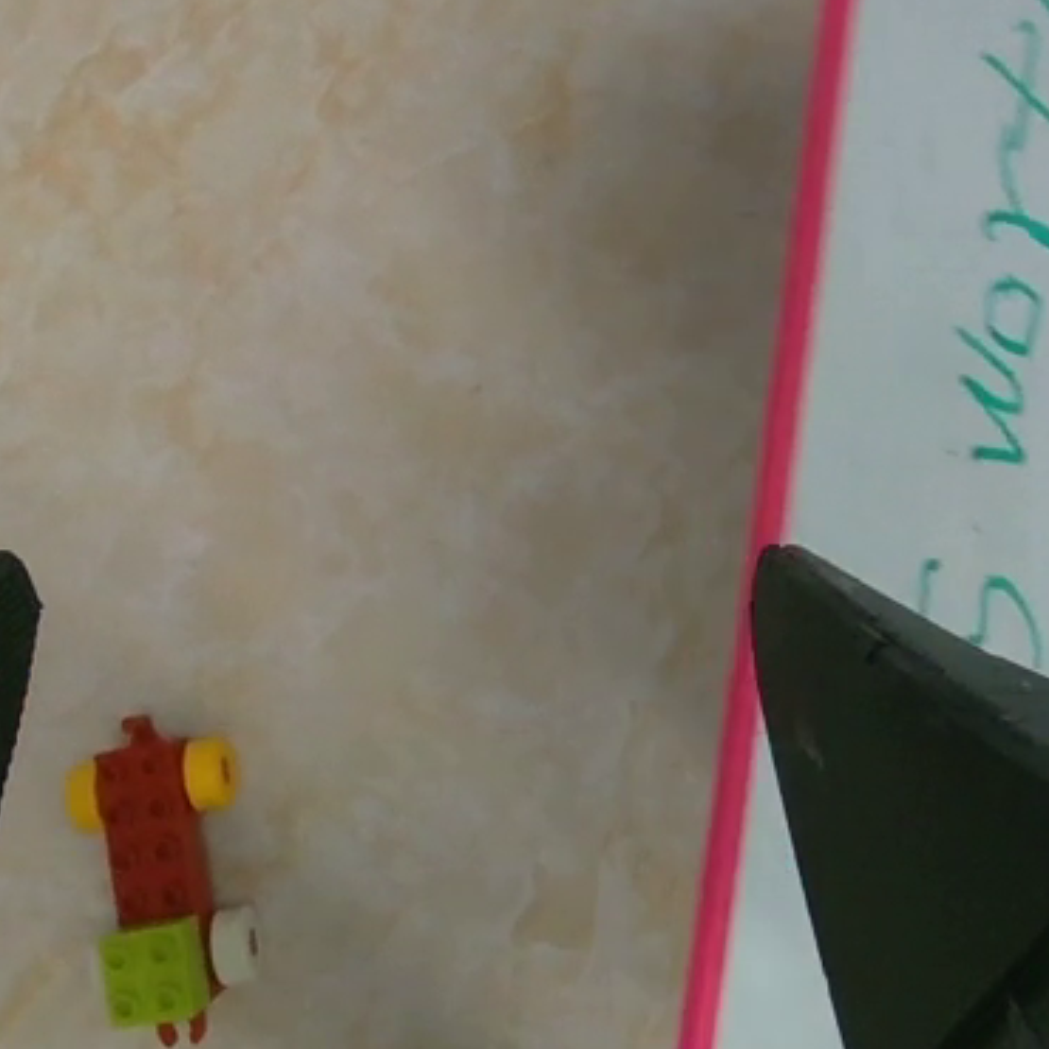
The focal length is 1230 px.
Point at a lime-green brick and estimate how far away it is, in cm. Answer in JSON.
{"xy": [157, 985], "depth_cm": 42.8}
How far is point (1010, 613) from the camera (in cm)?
29.2
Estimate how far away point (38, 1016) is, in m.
0.478
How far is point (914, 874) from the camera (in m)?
0.099
